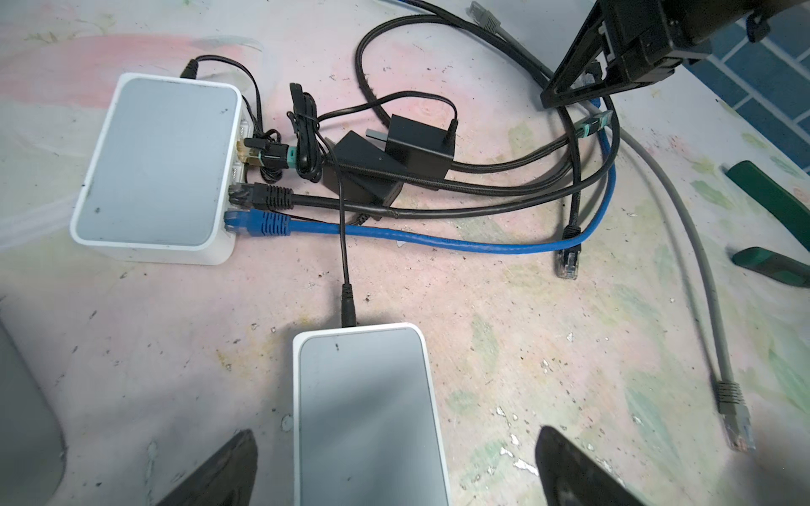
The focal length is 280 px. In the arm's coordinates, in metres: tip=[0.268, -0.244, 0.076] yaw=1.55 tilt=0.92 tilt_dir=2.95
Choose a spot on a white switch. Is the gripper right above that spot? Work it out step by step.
White switch: at (364, 408)
Going straight down, the gripper lands at: (370, 435)
Gap right in the picture ≈ -0.003 m
Gap up in the picture ≈ 0.011 m
Picture right, in the arm's axes = (cos(yaw), sin(yaw)) = (cos(1.55), sin(1.55)) = (0.021, 1.000)
Picture up, in the arm's axes = (-sin(yaw), cos(yaw)) = (-1.000, 0.021)
Move = gap right × picture right + gap up × picture up = -0.003 × (0.021, 1.000) + 0.011 × (-1.000, 0.021) = (-0.011, -0.003) m
Target = tip + move = (0.268, -0.244) + (-0.011, -0.003) = (0.257, -0.247) m
Length of the move = √((-0.011)² + (-0.003)²) = 0.011 m
Lined up (within 0.02 m)? 0.011 < 0.02, so yes
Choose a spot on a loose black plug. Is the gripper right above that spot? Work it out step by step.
Loose black plug: at (569, 263)
Going straight down, the gripper lands at: (370, 435)
Gap right in the picture ≈ 0.153 m
Gap up in the picture ≈ 0.106 m
Picture right, in the arm's axes = (cos(yaw), sin(yaw)) = (cos(1.55), sin(1.55)) = (0.021, 1.000)
Picture up, in the arm's axes = (-sin(yaw), cos(yaw)) = (-1.000, 0.021)
Move = gap right × picture right + gap up × picture up = 0.153 × (0.021, 1.000) + 0.106 × (-1.000, 0.021) = (-0.103, 0.155) m
Target = tip + move = (0.268, -0.244) + (-0.103, 0.155) = (0.165, -0.089) m
Length of the move = √((-0.103)² + 0.155²) = 0.186 m
Lined up (within 0.02 m)? 0.186 ≥ 0.02, so no
